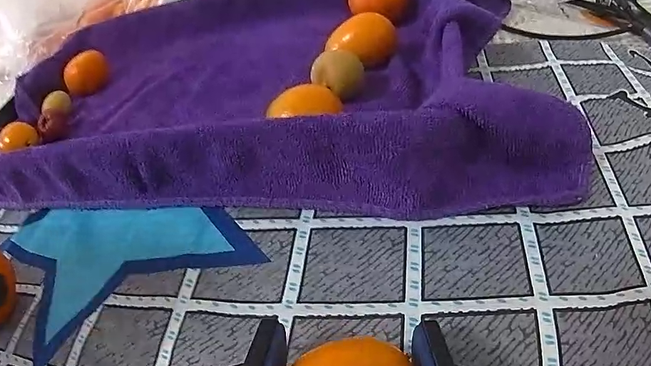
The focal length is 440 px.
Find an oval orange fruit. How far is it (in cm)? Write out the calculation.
Pixel: (369, 33)
Opposite edges: (338, 26), (395, 49)
Size in the image = sqrt((395 - 338)^2 + (49 - 26)^2) = 61 px
Real size ≈ 3.4 cm
Depth = focal length * real size / size in the image = 440 * 3.4 / 61 = 24.5 cm
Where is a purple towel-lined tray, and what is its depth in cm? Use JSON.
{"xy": [429, 143], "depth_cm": 15.1}
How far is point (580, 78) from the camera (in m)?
0.210
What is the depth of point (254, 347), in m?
0.101
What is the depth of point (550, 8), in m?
0.287
